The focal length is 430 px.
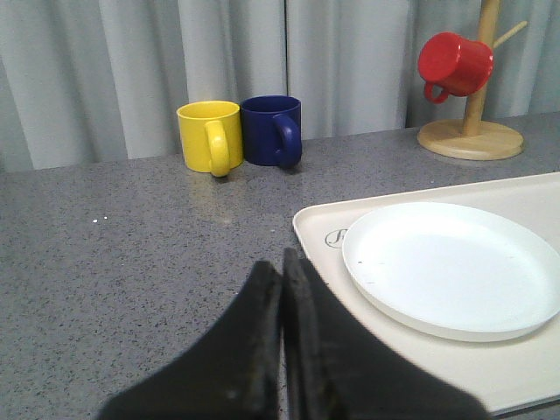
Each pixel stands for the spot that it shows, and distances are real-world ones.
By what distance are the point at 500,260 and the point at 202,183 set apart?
0.367 meters

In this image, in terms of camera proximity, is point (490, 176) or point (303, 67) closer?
point (490, 176)

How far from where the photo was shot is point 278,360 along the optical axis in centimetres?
9.8

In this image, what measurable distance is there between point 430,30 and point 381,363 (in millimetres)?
711

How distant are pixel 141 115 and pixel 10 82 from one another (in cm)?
17.2

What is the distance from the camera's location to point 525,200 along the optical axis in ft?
1.622

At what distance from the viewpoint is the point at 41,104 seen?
2.017 ft

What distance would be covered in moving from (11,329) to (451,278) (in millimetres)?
374

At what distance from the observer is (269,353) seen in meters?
0.082

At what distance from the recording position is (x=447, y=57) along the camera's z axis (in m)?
0.549

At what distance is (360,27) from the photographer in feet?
2.134

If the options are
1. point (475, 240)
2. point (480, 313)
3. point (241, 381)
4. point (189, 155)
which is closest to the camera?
point (241, 381)

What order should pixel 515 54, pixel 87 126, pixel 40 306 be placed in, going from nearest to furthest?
pixel 40 306
pixel 87 126
pixel 515 54

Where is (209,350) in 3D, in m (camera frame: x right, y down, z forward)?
(-0.012, 0.027, 0.073)

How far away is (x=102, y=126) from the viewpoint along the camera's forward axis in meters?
0.671

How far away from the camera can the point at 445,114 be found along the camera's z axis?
745mm

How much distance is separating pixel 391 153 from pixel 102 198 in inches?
16.16

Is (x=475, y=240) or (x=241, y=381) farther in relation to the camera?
(x=475, y=240)

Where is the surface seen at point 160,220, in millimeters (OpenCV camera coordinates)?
(-140, 34, 501)

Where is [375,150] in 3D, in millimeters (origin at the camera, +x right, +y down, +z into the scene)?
(145, -60, 654)

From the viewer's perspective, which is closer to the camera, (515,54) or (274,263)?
(274,263)

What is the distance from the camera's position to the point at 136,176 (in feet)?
2.015

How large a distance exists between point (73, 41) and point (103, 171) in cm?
18.8
